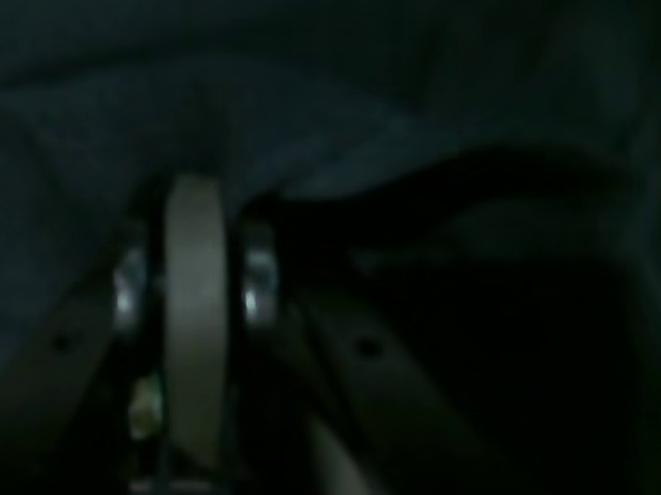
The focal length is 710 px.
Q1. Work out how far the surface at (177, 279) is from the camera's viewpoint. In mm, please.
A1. 93 mm.

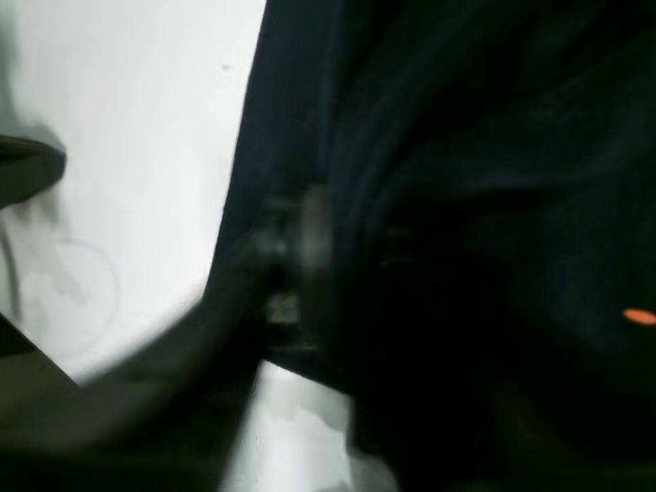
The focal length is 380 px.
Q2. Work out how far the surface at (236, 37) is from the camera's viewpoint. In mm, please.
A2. 202 mm.

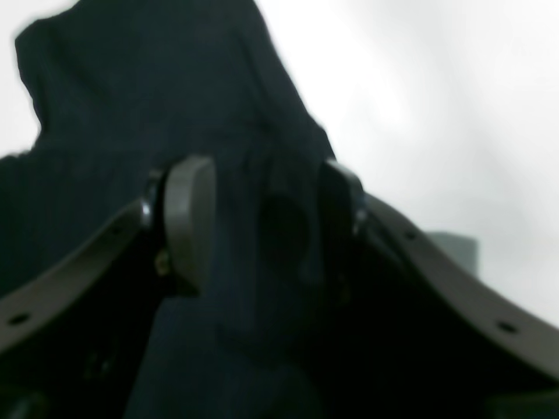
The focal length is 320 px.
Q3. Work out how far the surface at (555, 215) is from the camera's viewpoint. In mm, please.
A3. 152 mm.

